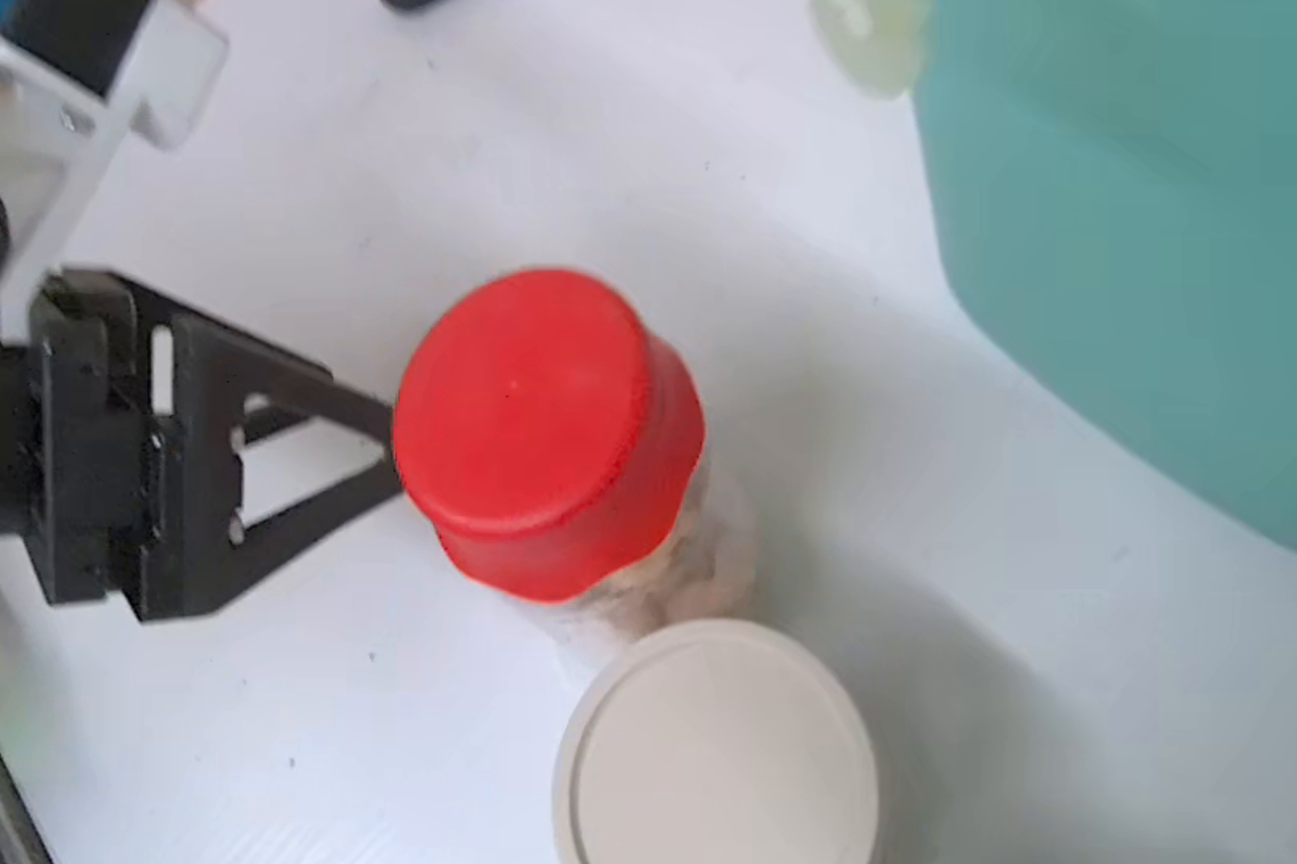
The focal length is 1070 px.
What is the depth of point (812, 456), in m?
0.355
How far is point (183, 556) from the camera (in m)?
0.275
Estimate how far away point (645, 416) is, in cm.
23.3
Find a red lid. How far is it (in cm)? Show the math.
Location: (543, 420)
Edge pixels: (461, 302), (634, 561)
Apparent size = √((634 − 461)² + (561 − 302)²) = 311 px
Real size ≈ 7.1 cm
Distance from the camera = focal length × real size / apparent size = 1070 × 7.1 / 311 = 24.4 cm
